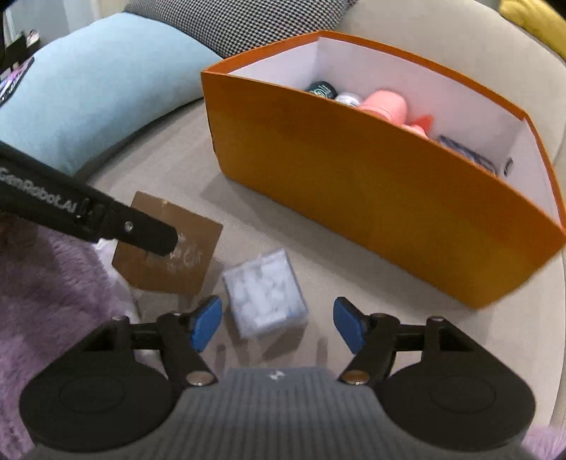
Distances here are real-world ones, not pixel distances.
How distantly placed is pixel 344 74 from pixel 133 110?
0.293m

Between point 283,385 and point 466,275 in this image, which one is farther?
point 466,275

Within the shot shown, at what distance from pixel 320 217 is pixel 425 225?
0.087 meters

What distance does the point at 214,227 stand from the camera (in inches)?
6.88

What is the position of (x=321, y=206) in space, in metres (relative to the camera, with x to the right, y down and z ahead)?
(0.029, -0.026, 0.203)

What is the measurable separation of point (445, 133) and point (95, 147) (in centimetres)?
46.0

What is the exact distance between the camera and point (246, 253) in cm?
20.9

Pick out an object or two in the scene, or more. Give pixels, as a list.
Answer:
- clear cube [265, 294]

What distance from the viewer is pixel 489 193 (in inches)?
4.12

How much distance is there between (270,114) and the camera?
0.537ft

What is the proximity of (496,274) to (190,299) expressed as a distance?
223mm

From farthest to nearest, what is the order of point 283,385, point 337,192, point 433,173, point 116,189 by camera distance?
point 116,189, point 337,192, point 433,173, point 283,385

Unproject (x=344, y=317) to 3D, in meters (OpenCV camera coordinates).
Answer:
(0.025, 0.033, 0.106)

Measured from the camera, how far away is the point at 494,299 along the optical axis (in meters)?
0.151

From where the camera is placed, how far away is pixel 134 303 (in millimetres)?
187

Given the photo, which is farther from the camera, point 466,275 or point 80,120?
point 80,120

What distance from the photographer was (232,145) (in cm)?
21.4

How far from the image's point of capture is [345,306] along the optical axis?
4.26 inches
